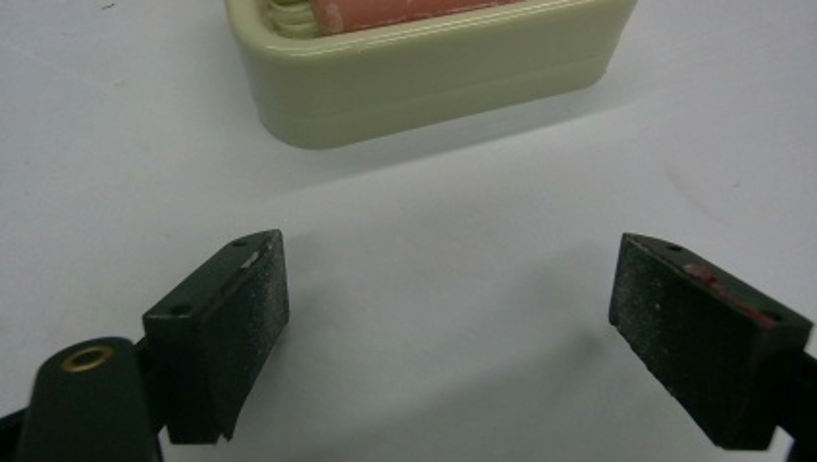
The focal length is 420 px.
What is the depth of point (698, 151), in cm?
13.3
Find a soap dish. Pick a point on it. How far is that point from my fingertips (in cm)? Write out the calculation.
Where the fingertips would meet: pixel (444, 259), depth ≈ 11.4 cm
Soap dish: pixel (353, 87), depth ≈ 11.1 cm
Ahead = object depth − fingertip depth = 11.1 − 11.4 = -0.3 cm
Right of the fingertips ≈ -2.4 cm
Down from the fingertips ≈ -4.6 cm
Total distance = √(ahead² + right² + down²) = √((-0.3)² + (-2.4)² + (-4.6)²) = 5.2 cm
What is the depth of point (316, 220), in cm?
11.7
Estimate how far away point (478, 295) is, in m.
0.109
